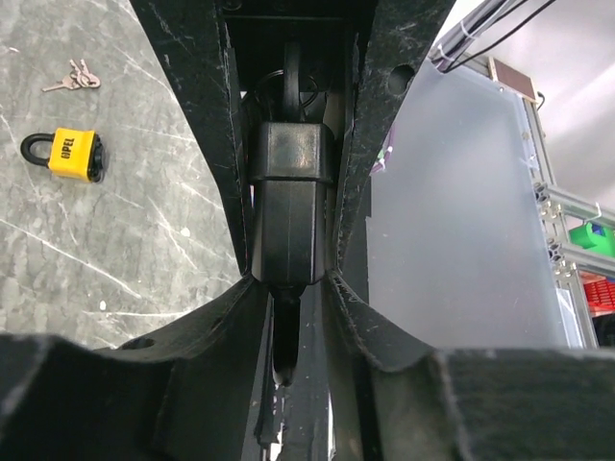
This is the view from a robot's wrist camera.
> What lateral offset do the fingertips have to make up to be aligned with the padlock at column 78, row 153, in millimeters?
left 214 mm
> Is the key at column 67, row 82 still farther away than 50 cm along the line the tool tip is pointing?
no
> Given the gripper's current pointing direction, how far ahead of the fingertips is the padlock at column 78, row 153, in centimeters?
20.1 cm
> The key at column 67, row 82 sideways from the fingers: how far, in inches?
left 10.1 in
